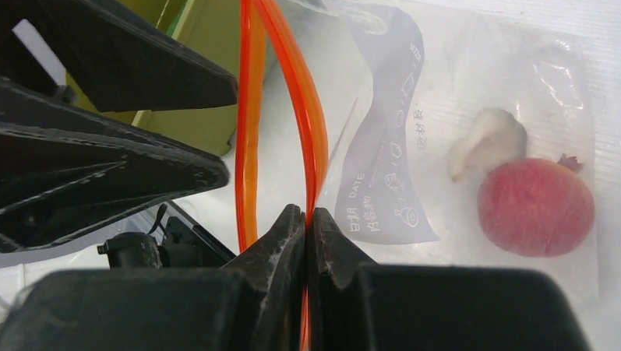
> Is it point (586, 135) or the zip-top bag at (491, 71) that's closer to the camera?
point (586, 135)
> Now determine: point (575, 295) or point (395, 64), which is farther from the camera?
point (395, 64)
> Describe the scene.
A close-up wrist-camera view shows black gripper fingers on the left and a dark gripper part along the bottom, near the orange-red edge of a clear plastic bag. The bag has a greyish printed panel and lies on a white surface, with a round pinkish-red fruit and a pale lump seen on the right. An olive-green object is at the upper left.
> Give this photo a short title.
Gripper at a Clear Bag's Orange Edge
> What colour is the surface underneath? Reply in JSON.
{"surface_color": "white"}
